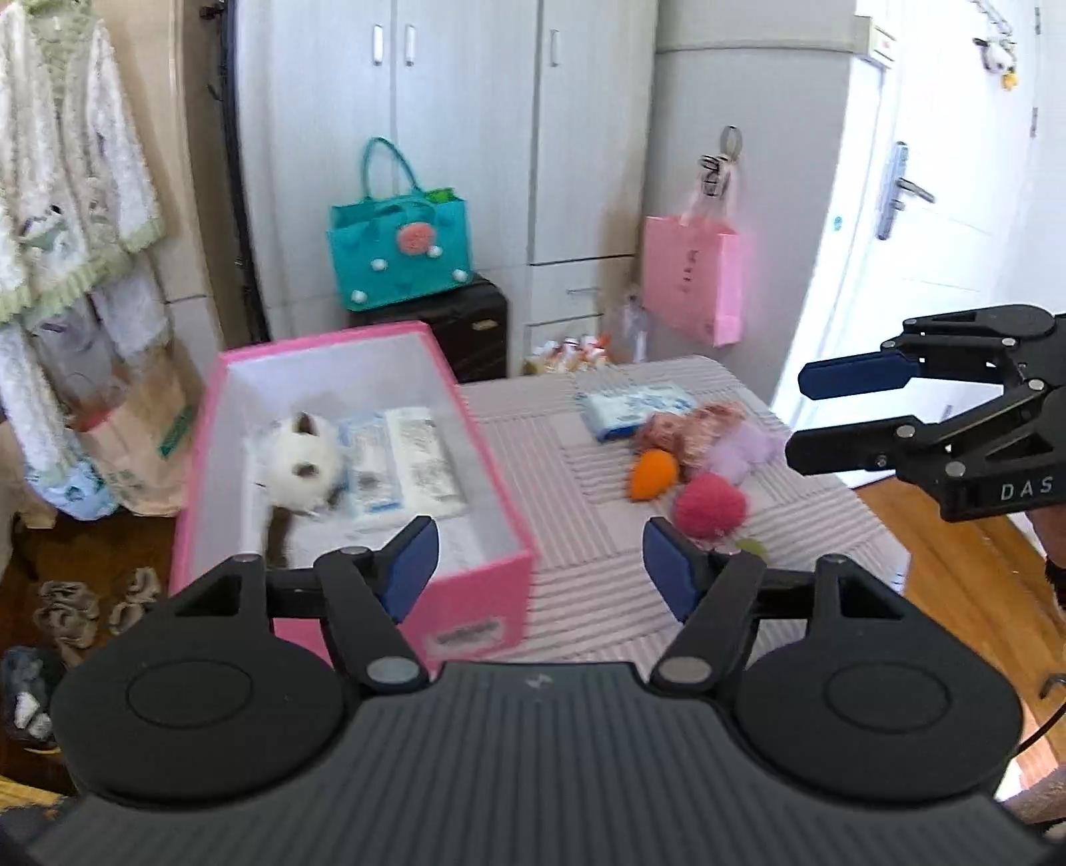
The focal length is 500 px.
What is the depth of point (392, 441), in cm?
44.3
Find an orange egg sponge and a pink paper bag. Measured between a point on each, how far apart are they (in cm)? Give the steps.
Orange egg sponge: at (653, 476), depth ~ 43.2 cm
Pink paper bag: at (693, 262), depth ~ 109.8 cm
Gap in the image plane ~ 48.7 cm
Depth gap = 109.8 - 43.2 = 66.6 cm
Straight-line distance = sqrt(gap in the image plane**2 + depth gap**2) = sqrt(48.7**2 + 66.6**2) = 82.5 cm
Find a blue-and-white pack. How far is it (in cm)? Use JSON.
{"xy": [612, 413], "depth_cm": 52.4}
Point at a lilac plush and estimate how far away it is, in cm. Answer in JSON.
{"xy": [745, 446], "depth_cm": 45.8}
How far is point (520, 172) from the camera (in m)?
1.157
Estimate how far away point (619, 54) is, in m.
1.050
